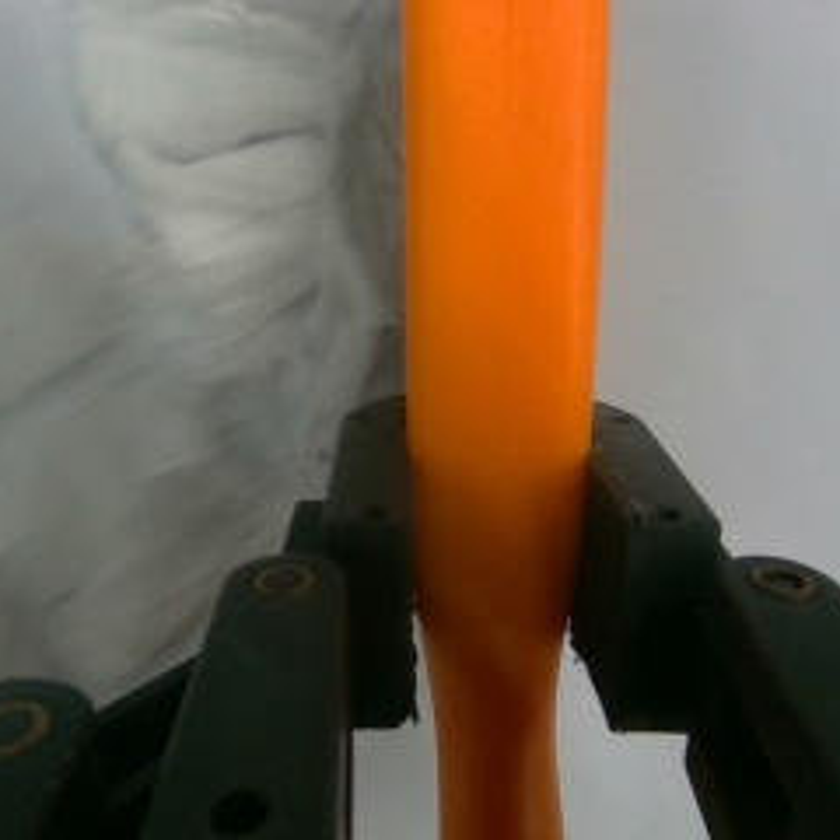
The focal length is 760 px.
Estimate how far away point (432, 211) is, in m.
0.082
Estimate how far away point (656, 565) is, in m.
0.075
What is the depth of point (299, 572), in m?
0.073
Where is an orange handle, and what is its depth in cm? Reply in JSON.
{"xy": [505, 61], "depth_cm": 7.7}
